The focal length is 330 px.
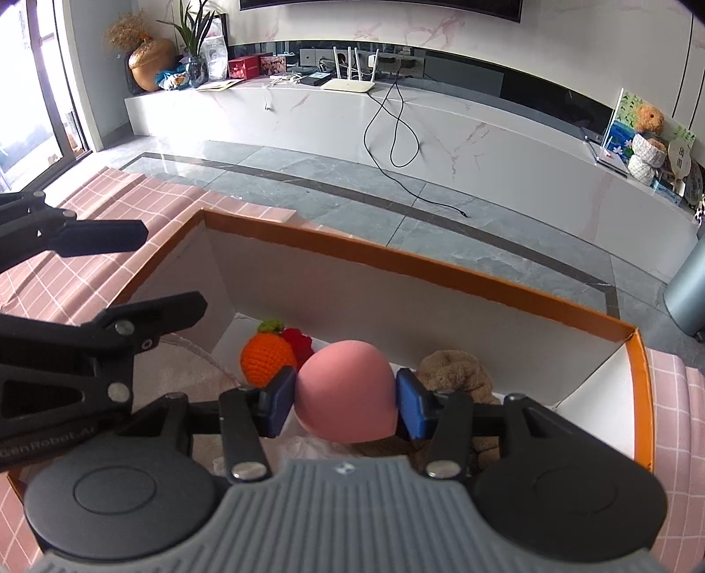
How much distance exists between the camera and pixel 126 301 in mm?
160

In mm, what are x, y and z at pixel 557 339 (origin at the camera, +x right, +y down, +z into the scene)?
(127, 25, 171)

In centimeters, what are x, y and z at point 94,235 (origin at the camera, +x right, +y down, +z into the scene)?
(-12.2, -3.0, 12.3)

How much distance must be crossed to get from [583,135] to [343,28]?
3.591ft

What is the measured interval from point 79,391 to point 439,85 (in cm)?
144.0

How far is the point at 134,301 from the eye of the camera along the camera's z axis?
0.166m

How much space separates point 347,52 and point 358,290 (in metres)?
1.380

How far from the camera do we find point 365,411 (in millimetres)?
125

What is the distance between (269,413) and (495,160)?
117.9cm

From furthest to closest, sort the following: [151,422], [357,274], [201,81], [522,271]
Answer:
1. [201,81]
2. [522,271]
3. [357,274]
4. [151,422]

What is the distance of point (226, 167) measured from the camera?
1327mm

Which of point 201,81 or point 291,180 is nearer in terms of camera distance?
point 291,180

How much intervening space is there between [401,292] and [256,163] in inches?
52.98

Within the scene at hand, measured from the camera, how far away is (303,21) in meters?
1.103

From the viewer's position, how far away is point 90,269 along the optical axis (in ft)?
1.095

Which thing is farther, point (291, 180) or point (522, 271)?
point (291, 180)

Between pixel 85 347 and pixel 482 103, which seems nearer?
pixel 85 347

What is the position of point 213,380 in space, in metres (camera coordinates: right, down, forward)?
(-0.089, 0.054, 0.202)

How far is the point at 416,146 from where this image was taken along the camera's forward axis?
1.116 m

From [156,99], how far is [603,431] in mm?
2229

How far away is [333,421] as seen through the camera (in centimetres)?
12.5

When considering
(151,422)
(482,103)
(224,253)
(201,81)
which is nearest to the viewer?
(151,422)

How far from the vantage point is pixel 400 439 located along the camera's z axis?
0.645 feet
